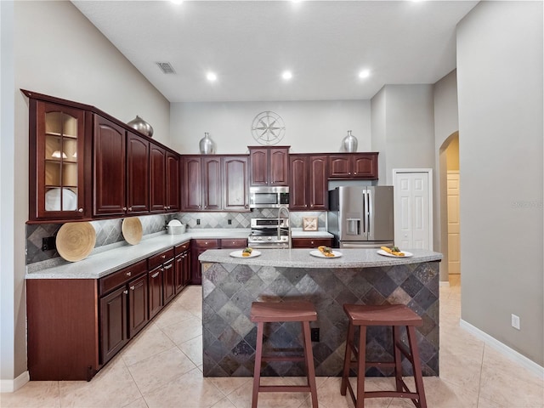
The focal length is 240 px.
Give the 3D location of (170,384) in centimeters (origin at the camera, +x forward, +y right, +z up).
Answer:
(198, -85, -151)

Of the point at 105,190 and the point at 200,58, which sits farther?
the point at 200,58

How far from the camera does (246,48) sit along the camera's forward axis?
10.4ft

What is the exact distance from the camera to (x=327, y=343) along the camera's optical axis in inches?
80.0

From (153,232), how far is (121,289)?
80.2 inches

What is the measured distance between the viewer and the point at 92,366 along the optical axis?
2027mm

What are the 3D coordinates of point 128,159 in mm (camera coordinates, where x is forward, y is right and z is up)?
(2873, -1731, 539)

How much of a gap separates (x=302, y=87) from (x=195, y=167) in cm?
246

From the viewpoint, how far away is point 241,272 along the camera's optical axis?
2051 mm

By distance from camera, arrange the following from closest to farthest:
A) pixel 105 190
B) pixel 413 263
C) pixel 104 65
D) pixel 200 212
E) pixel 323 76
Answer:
pixel 413 263 < pixel 105 190 < pixel 104 65 < pixel 323 76 < pixel 200 212

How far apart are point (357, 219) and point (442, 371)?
7.23 feet

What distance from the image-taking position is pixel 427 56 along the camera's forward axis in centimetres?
344

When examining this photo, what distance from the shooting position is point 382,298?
2010 millimetres

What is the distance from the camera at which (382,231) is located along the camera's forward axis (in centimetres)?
390

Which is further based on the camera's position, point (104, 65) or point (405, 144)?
point (405, 144)

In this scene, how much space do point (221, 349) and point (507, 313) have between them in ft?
9.02

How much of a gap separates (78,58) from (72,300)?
2522mm

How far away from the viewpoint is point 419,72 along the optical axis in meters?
3.84

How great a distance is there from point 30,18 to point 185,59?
165 centimetres

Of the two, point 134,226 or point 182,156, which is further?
point 182,156

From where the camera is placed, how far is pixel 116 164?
8.64ft

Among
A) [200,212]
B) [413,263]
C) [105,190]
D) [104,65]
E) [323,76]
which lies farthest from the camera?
[200,212]

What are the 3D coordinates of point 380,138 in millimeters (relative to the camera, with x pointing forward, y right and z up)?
(4430, 2020, 1228)
